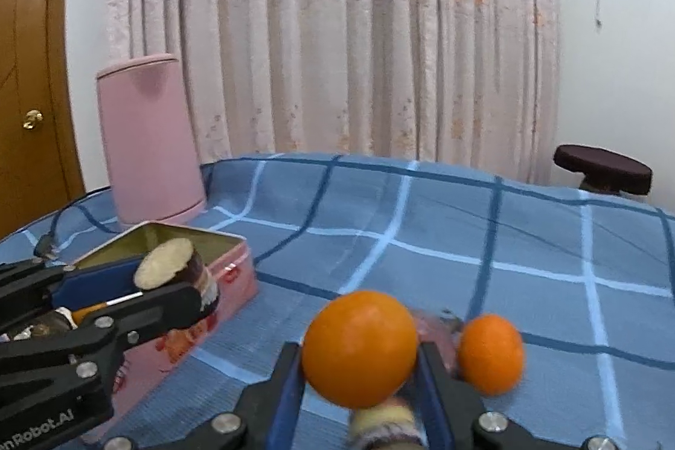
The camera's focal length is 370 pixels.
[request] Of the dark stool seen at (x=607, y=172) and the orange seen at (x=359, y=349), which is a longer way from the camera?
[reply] dark stool
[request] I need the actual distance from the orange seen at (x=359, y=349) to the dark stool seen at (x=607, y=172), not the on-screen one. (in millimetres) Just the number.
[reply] 2012
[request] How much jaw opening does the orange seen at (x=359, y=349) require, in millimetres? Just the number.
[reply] 37
